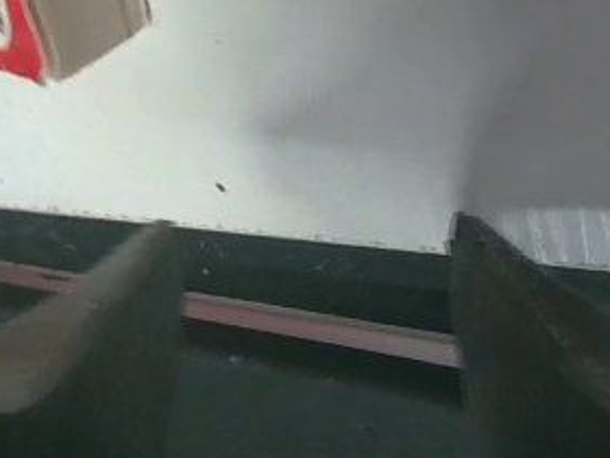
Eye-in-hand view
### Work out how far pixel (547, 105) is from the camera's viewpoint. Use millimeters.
Its depth is about 131 mm.

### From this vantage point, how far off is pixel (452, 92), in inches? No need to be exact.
5 in from the camera.

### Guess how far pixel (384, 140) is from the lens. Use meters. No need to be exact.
Estimated at 0.15 m.

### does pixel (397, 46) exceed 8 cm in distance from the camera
Yep.

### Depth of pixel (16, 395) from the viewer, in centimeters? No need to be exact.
8 cm from the camera.

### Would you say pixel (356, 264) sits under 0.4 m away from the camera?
Yep.

